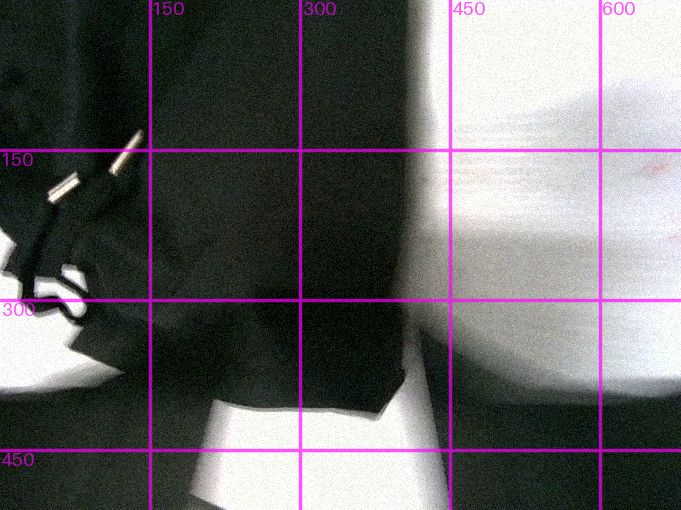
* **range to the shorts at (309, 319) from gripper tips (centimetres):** 1
